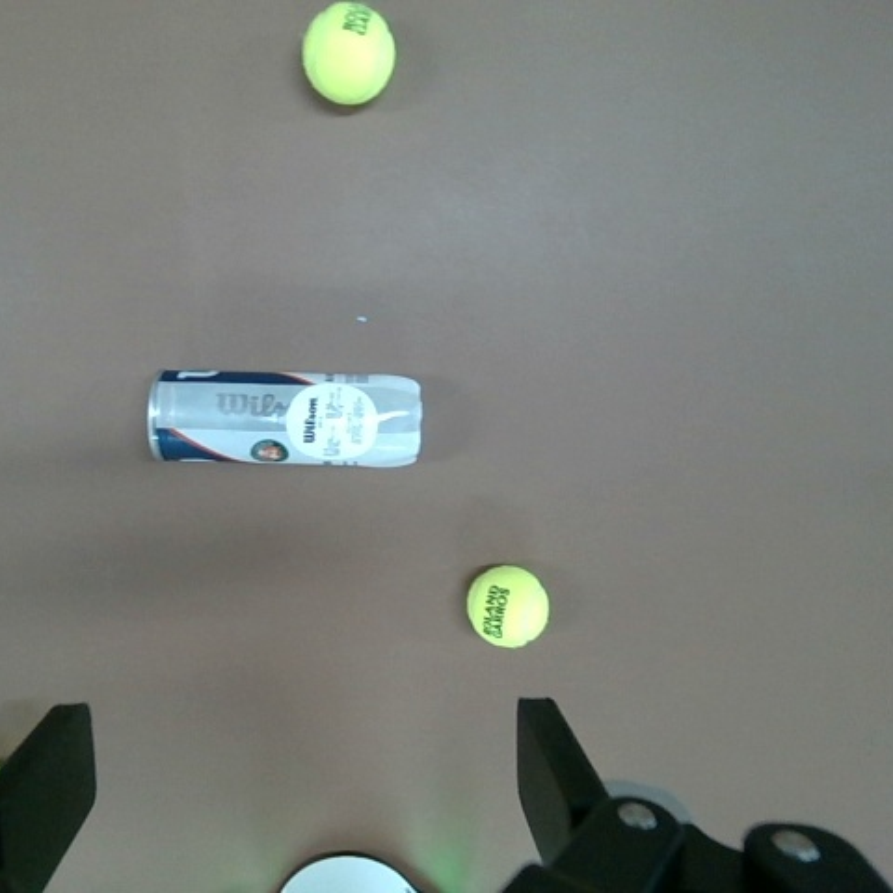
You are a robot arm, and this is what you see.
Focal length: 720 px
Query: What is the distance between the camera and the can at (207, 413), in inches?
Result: about 22in
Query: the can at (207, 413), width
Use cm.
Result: about 7cm
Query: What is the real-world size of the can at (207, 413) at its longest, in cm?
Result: about 21cm
